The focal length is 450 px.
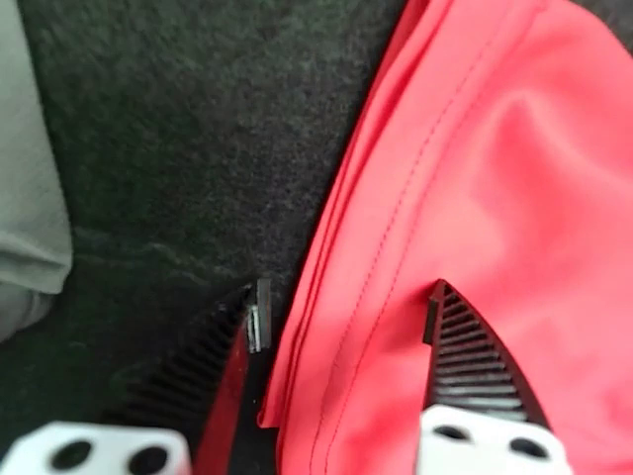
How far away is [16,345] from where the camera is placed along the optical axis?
123 mm

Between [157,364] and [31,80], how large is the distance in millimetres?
64

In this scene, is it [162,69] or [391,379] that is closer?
[162,69]

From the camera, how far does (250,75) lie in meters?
0.100

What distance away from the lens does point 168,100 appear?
0.329 ft

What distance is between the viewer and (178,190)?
0.109 metres

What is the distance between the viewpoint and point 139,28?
0.307 ft

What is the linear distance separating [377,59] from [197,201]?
5.4 cm

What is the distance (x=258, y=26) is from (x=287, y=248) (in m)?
0.053

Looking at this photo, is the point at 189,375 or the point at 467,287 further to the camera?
the point at 467,287

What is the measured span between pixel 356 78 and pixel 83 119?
6.2 cm

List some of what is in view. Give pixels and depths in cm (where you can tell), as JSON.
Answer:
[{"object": "grey cloth", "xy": [30, 198]}, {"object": "dark table", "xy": [179, 148], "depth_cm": 10.5}, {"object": "red shirt", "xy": [495, 198], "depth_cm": 12.7}]

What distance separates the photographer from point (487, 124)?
0.116 metres

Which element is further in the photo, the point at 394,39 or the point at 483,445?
the point at 394,39

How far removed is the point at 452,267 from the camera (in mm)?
129

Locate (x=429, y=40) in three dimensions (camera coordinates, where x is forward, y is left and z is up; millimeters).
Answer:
(101, -28, 43)

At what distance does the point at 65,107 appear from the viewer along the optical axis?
99 mm

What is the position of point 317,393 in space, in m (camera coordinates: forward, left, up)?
(0.122, -0.003, -0.044)
